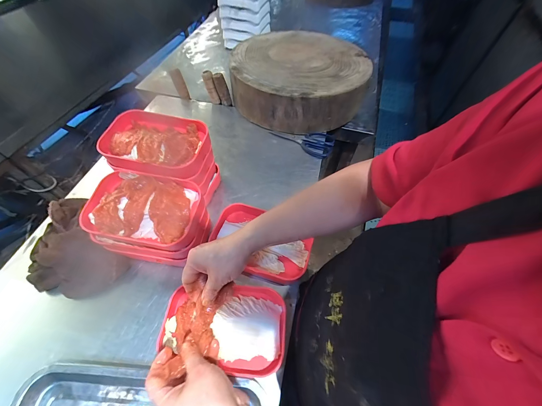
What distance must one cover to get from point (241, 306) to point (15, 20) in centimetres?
155.9

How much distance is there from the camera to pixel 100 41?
3.930 ft

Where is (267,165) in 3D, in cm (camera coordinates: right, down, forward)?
(-0.9, -9.5, 59.2)

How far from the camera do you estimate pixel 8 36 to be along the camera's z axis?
1.008 meters

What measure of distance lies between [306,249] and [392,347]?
0.282 metres

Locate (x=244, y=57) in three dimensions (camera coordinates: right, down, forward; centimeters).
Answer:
(-7.3, -39.8, 63.8)

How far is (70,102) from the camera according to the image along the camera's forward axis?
1200 mm

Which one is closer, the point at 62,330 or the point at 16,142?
the point at 62,330

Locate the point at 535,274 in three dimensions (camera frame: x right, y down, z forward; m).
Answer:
(0.143, 0.038, 0.126)

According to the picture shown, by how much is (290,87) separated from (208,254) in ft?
1.508

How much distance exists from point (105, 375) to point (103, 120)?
4.208 ft

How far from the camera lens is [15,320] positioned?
397 mm

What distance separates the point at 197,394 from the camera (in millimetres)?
233

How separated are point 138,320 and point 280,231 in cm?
29.5

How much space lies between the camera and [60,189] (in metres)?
1.038

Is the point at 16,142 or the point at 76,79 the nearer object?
the point at 16,142

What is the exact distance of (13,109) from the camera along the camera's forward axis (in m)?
1.072

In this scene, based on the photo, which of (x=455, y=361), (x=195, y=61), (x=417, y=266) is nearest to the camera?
(x=455, y=361)

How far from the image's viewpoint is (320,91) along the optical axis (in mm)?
558

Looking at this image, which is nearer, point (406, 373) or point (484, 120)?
point (406, 373)

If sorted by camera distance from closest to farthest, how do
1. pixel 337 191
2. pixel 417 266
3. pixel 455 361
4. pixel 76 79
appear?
pixel 455 361, pixel 417 266, pixel 337 191, pixel 76 79

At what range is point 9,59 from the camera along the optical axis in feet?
3.351

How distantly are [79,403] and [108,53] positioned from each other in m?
1.540
